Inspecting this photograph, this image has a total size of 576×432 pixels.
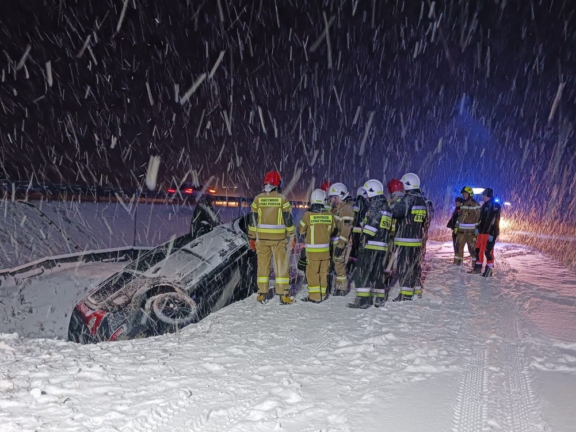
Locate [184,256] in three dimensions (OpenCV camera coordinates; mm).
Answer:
(-1520, 603, 5912)

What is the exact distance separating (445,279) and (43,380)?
7.63m

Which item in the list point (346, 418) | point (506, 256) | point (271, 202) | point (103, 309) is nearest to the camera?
point (346, 418)

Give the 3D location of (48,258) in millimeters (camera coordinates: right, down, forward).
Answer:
(-5034, 897, 8379)

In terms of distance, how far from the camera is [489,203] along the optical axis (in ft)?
31.2

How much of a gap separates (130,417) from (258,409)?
900 mm

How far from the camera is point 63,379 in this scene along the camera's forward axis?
3.28m

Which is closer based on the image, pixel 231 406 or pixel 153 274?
pixel 231 406

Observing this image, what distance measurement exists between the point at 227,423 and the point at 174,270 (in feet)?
10.3

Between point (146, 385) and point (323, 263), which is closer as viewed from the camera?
point (146, 385)

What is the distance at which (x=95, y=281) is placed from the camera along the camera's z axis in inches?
321

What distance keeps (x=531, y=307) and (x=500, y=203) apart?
4437 mm

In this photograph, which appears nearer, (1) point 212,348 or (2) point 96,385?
(2) point 96,385

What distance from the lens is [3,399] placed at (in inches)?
113

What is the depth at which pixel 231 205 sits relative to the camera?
13.6 meters

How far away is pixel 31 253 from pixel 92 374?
7202 mm

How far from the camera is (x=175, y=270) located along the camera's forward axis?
563 centimetres

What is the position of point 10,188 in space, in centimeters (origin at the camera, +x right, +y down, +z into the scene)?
(-641, -62, 920)

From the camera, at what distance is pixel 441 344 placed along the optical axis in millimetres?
4479

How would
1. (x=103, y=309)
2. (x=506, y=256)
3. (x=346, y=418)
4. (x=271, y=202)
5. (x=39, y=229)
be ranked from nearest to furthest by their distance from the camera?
(x=346, y=418)
(x=103, y=309)
(x=271, y=202)
(x=39, y=229)
(x=506, y=256)

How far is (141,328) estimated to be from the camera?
17.0 ft

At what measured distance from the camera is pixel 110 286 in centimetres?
550

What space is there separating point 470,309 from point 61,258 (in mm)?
8107
